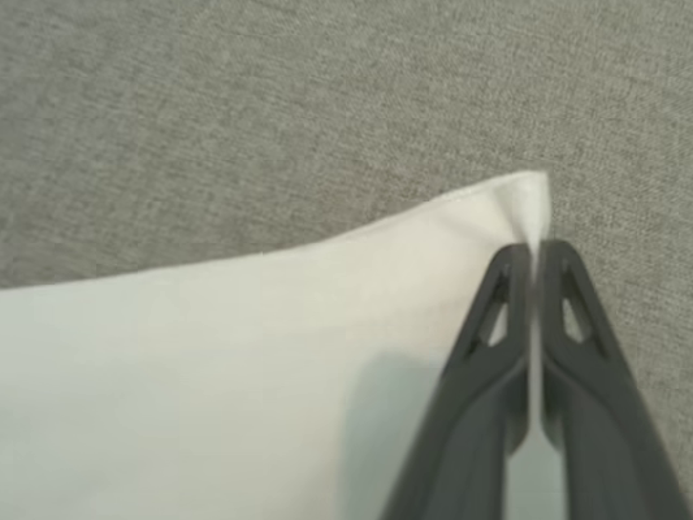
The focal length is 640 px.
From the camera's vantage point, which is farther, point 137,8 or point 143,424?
point 137,8

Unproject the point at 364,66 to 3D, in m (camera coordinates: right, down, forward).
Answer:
(0.004, -0.046, 0.155)

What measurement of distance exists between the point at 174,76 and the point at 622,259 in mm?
110

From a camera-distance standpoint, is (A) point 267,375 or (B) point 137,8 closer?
(A) point 267,375

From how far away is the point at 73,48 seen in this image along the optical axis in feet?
0.52

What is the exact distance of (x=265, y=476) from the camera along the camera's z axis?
0.13 meters

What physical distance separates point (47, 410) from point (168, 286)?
0.099 feet

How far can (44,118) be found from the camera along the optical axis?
6.09 inches

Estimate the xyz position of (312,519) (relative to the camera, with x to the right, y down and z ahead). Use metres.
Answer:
(-0.006, 0.048, 0.129)

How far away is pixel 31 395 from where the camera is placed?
139mm

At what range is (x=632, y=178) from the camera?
0.471 ft

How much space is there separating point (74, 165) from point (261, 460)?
7.4 centimetres

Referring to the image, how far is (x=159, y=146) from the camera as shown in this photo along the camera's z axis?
152 mm

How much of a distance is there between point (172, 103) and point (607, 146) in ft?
0.33

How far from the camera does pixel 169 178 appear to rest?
0.15 meters

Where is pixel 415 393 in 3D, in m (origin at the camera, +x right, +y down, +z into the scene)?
(0.014, 0.027, 0.131)

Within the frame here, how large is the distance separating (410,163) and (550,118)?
0.120 ft

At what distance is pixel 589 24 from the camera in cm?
15.6

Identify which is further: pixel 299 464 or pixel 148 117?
pixel 148 117

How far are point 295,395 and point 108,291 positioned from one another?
4.3 cm

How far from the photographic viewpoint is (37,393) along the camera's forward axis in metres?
0.14
